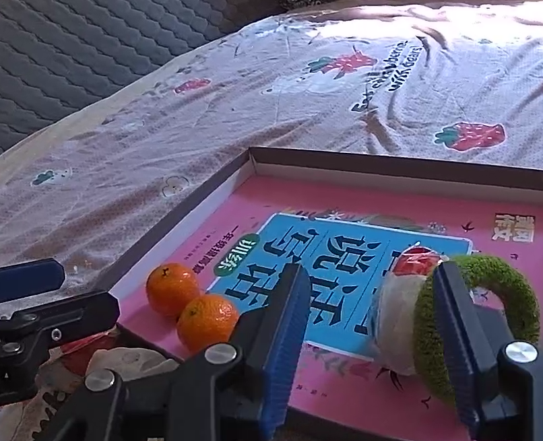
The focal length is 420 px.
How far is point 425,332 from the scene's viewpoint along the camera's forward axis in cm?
16.7

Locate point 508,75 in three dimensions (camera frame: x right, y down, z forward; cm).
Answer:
(30.8, -19.1, 45.6)

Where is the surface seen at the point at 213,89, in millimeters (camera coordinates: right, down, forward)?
(-101, -210, 658)

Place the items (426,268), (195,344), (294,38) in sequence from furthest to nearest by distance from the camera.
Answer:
(294,38) → (195,344) → (426,268)

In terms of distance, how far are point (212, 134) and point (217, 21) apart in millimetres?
747

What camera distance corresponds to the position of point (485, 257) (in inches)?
6.88

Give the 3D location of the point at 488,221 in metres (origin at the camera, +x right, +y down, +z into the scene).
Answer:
(0.159, 0.003, 0.277)

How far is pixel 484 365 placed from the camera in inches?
2.83

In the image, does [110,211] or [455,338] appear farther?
[110,211]

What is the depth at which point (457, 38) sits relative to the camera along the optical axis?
1.951ft

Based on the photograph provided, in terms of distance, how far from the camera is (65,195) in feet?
1.59

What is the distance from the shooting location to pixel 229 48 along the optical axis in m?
0.84

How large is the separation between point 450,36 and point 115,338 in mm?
668

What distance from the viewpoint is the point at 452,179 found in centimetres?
30.9

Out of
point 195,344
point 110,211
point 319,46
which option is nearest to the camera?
point 195,344

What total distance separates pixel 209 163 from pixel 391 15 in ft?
1.96

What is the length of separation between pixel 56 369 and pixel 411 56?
1.991 ft

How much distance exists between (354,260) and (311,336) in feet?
0.23

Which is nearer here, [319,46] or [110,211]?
[110,211]

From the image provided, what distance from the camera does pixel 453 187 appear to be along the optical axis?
1.013 ft

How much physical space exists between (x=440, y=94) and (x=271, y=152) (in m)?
0.23

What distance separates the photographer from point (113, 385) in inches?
3.12

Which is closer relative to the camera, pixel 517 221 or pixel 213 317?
pixel 213 317
